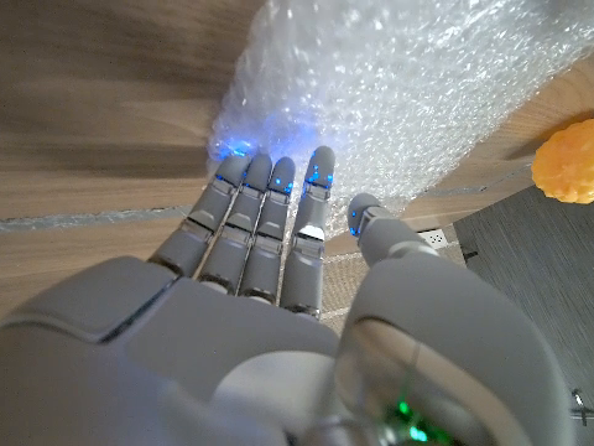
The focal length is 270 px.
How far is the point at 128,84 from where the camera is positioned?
0.106 metres

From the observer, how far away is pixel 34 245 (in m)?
0.185

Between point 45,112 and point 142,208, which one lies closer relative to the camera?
point 45,112

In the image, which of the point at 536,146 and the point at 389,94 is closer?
the point at 389,94

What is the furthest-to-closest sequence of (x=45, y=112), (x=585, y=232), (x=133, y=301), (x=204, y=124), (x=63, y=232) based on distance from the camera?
(x=585, y=232) → (x=63, y=232) → (x=204, y=124) → (x=45, y=112) → (x=133, y=301)

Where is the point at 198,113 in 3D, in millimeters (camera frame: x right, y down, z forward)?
(-48, -48, 131)

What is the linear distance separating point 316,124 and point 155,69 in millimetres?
75

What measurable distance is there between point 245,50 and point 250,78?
1.1cm

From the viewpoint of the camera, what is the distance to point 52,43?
0.086 meters

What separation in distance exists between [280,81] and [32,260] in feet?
0.762

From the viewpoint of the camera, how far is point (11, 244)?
17.4cm

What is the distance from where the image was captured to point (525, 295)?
1.667 metres

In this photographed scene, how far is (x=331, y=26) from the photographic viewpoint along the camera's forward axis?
109 millimetres

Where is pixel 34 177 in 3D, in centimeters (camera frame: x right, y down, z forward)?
(-13.1, -2.1, 13.0)

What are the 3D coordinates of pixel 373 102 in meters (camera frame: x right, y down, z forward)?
(0.039, -0.057, 0.146)

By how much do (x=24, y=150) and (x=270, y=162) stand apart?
110mm

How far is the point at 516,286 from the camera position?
1698 mm

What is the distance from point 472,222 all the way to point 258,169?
2.109 m

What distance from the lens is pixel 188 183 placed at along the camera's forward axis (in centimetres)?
18.1

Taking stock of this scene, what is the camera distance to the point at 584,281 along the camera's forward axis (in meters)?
1.468

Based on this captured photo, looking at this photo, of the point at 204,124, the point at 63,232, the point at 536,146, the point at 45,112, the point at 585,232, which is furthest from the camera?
the point at 585,232

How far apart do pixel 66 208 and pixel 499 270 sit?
2.141m

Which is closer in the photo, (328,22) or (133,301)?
(133,301)
